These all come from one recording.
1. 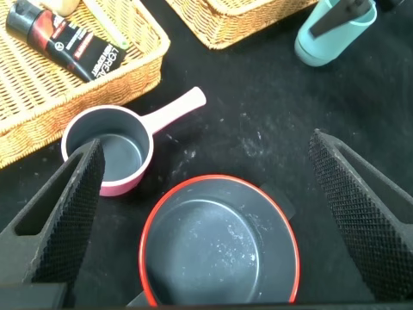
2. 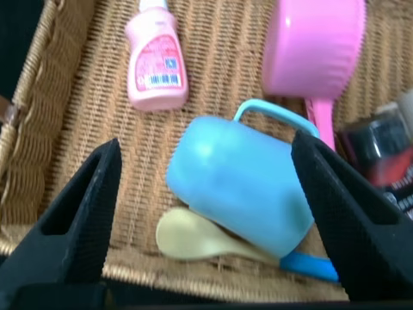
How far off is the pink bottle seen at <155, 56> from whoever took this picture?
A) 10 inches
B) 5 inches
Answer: A
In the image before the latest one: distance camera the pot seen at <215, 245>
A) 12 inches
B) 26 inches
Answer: A
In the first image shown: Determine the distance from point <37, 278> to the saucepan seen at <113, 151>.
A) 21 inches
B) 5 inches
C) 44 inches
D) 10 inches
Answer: D
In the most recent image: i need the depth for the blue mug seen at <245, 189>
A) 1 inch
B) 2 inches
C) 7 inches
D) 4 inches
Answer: C
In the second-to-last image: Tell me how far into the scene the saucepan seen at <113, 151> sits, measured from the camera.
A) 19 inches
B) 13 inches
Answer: B
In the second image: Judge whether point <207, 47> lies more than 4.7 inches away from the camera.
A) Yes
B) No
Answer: A
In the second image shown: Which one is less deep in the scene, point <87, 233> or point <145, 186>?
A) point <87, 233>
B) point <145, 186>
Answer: A
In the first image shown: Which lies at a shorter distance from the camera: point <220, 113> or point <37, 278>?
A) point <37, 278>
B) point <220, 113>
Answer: A
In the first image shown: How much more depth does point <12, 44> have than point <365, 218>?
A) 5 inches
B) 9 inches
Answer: B
